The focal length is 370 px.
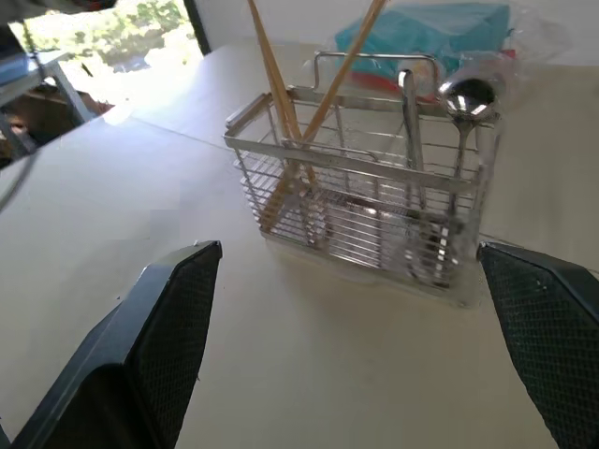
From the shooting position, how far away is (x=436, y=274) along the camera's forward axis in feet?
1.024

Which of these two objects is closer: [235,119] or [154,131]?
[235,119]

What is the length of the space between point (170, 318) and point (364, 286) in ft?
0.949

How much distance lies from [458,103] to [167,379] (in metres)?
0.274

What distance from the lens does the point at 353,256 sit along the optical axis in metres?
0.364

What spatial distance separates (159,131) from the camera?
656mm

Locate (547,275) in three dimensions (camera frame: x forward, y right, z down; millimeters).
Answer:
(73, 50, 10)

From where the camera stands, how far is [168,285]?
0.069m

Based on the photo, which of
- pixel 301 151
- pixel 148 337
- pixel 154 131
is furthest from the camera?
pixel 154 131

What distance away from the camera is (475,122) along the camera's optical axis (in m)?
0.266

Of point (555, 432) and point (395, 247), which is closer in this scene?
point (555, 432)

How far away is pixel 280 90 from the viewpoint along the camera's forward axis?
0.337m

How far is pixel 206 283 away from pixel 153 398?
3.2 cm

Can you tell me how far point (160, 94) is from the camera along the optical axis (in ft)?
2.537

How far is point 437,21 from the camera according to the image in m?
0.569

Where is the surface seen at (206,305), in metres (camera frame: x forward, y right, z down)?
(0.087, -0.021, 0.019)

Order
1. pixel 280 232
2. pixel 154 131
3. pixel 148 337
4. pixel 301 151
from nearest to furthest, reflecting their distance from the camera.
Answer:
1. pixel 148 337
2. pixel 301 151
3. pixel 280 232
4. pixel 154 131

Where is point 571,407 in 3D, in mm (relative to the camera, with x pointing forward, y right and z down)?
(65, 49, 33)

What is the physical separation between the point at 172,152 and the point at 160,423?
581 mm

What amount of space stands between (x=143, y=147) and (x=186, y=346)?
2.038 feet

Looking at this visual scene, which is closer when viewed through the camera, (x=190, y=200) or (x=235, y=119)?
(x=235, y=119)

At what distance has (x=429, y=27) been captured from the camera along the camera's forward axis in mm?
553

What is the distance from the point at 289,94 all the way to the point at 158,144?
1.171 ft
